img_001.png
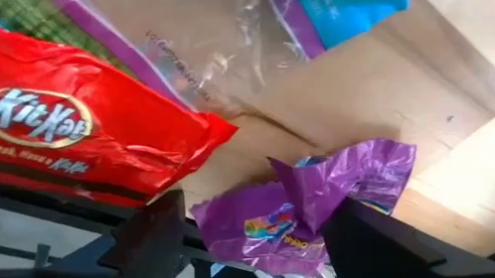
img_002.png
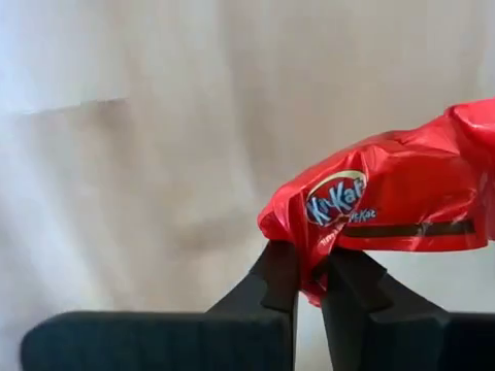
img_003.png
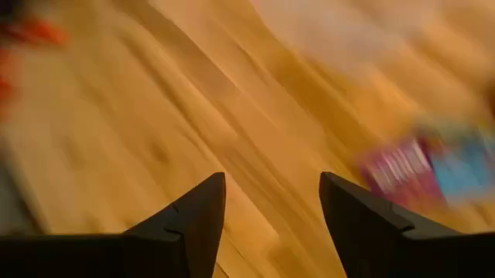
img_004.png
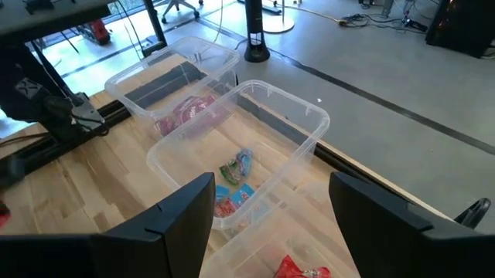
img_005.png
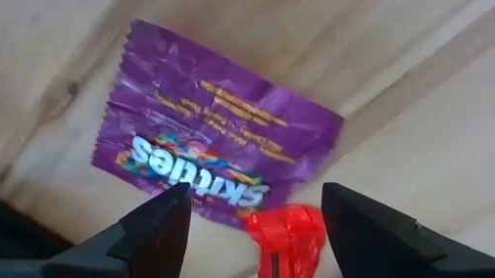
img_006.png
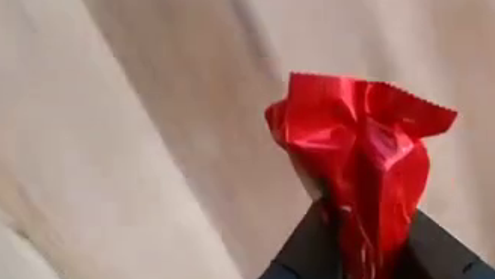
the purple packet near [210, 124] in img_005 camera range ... 4.7 in
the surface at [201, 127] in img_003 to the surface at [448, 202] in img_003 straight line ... 12.0 in
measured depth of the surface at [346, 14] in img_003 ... 12.4 in
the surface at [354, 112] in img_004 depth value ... 73.4 in
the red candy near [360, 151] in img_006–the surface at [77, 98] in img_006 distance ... 4.0 in
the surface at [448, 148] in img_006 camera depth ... 7.1 in
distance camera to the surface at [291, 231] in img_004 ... 17.1 in
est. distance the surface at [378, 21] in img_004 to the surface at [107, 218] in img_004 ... 126.1 in
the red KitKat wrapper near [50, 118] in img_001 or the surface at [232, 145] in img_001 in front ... The red KitKat wrapper near [50, 118] in img_001
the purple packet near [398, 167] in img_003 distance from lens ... 11.0 in
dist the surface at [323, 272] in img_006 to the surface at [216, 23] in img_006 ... 4.0 in
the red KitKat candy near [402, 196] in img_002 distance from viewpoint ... 3.0 in
